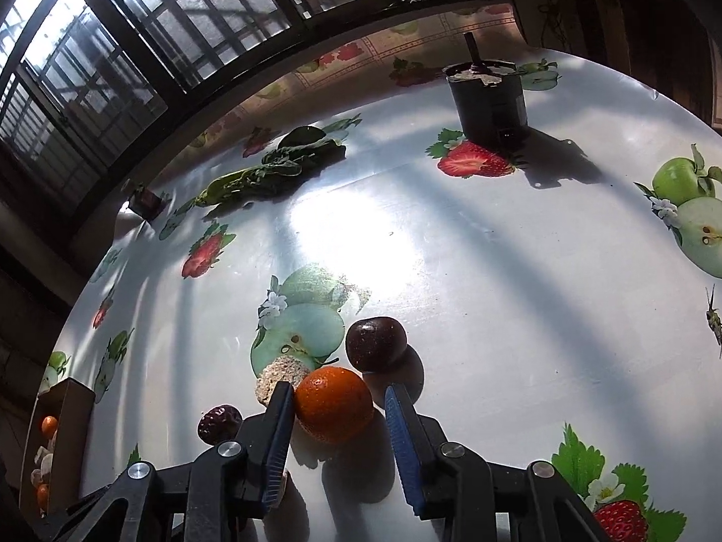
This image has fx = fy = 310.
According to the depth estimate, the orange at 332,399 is 4.4 in from the camera.
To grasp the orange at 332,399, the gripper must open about 1.2 in.
